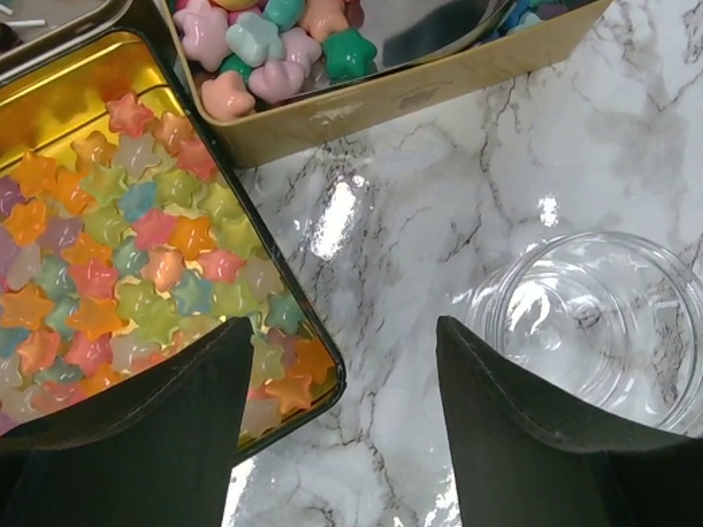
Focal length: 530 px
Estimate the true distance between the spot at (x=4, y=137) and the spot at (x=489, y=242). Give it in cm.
22.6 cm.
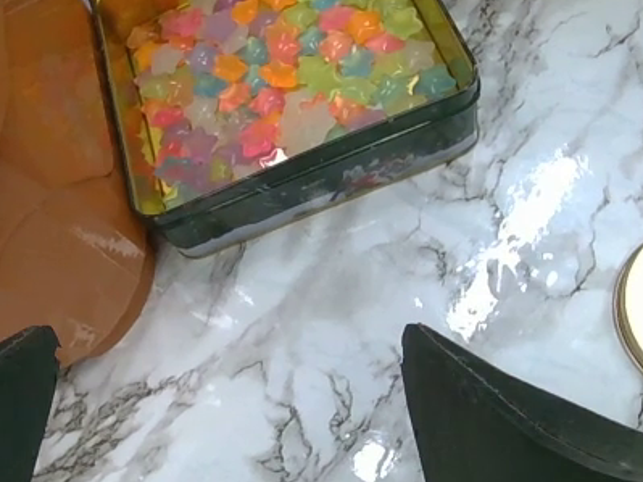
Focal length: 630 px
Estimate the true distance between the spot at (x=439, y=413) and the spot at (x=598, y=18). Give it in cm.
28.8 cm.
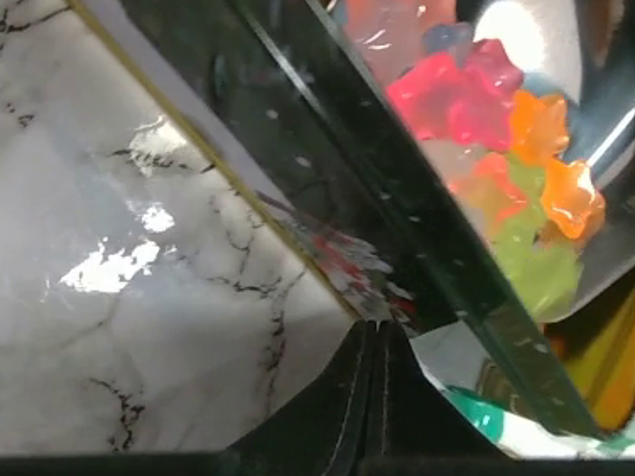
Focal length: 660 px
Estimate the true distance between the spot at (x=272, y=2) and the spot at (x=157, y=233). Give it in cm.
5.8 cm.
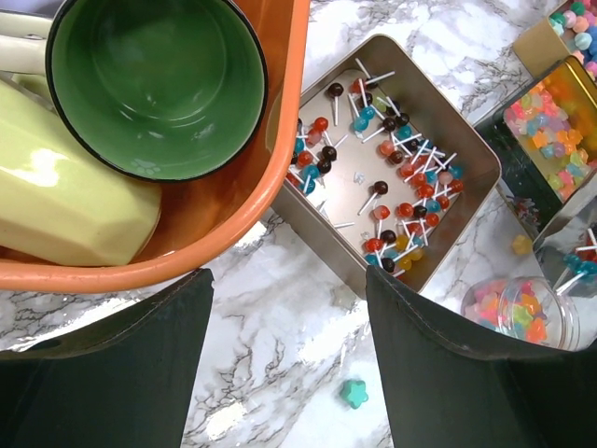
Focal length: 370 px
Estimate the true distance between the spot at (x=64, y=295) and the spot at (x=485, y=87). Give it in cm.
49.9 cm.
